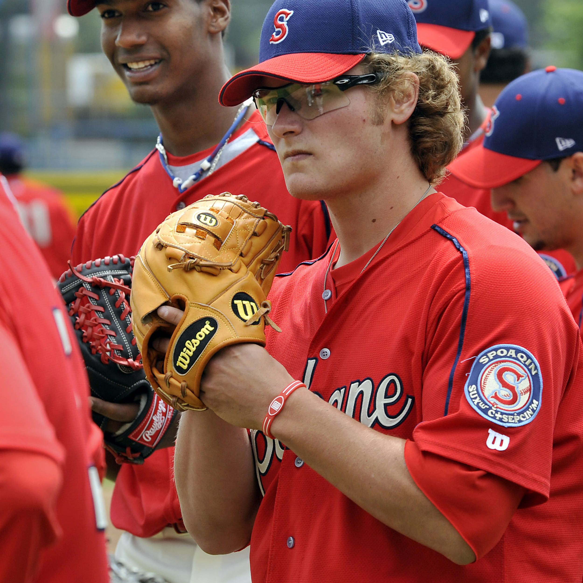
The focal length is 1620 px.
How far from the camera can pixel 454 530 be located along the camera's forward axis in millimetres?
3146

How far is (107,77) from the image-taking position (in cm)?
4281

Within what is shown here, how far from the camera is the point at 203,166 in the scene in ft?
19.7

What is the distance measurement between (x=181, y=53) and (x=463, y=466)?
127 inches

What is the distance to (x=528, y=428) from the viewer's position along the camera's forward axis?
124 inches

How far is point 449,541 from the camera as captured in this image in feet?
10.4

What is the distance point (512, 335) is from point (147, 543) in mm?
3292

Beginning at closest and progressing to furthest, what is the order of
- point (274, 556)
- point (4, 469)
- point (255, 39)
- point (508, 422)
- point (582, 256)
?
1. point (4, 469)
2. point (508, 422)
3. point (274, 556)
4. point (582, 256)
5. point (255, 39)

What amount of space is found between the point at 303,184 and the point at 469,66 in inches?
162

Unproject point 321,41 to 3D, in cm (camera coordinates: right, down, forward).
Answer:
(7, -58, 374)

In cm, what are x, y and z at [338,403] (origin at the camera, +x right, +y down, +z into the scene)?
(10, 25, 361)

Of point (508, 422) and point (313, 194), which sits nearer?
point (508, 422)

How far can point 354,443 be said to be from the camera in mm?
3314

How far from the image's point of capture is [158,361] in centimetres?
381

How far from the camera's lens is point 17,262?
101 inches

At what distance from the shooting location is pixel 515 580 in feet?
11.1

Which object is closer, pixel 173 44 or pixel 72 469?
pixel 72 469

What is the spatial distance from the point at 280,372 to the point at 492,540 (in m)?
0.62

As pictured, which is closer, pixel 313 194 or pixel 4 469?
pixel 4 469

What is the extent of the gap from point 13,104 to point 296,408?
37846mm

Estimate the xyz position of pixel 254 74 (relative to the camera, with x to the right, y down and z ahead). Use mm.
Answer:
(-87, -508, 3809)

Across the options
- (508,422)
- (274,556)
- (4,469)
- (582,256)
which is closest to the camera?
(4,469)

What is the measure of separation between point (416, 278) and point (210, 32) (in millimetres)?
2865
